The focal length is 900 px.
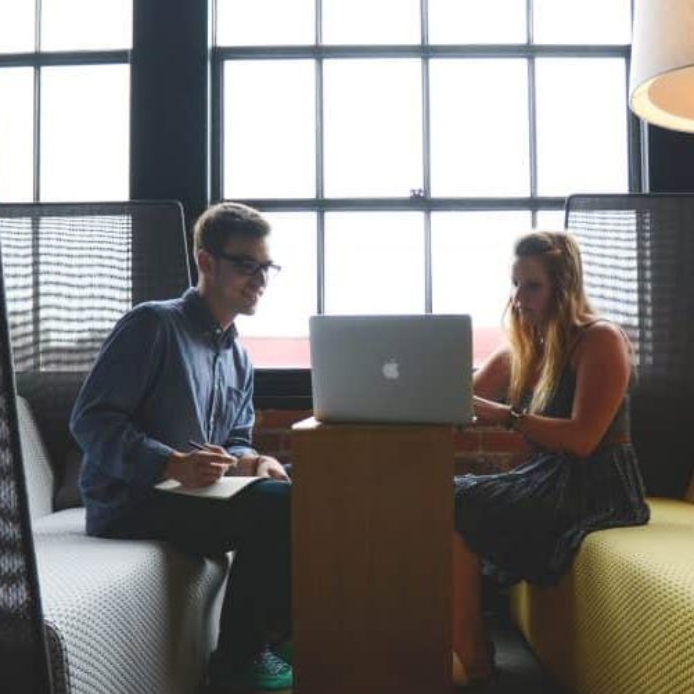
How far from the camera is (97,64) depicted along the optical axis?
327cm

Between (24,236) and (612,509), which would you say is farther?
(24,236)

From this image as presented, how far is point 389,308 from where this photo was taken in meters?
3.16

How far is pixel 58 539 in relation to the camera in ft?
6.61

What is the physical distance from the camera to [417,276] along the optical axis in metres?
3.15

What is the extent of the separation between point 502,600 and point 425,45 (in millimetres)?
1934

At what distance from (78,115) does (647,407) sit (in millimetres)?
2212

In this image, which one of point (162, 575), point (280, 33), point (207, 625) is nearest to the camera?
point (162, 575)

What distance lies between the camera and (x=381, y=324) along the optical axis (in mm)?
1942

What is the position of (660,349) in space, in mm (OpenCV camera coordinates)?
(966, 8, 2724)

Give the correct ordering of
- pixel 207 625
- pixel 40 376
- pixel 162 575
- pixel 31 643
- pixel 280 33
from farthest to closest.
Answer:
1. pixel 280 33
2. pixel 40 376
3. pixel 207 625
4. pixel 162 575
5. pixel 31 643

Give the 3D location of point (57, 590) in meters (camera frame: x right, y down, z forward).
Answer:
(-0.46, 0.39, 1.44)

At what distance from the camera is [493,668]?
223 centimetres

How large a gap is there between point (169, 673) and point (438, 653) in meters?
0.58

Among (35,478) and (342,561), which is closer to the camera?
(342,561)

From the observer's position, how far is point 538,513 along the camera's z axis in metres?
2.13

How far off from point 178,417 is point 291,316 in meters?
1.08

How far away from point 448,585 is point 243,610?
1.80 feet

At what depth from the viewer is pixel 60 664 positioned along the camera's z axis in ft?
4.08

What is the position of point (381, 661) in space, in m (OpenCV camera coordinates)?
(0.08, 0.69, 1.95)

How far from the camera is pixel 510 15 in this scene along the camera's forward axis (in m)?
3.20

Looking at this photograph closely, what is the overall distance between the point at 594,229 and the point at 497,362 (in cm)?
57

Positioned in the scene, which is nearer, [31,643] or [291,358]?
[31,643]
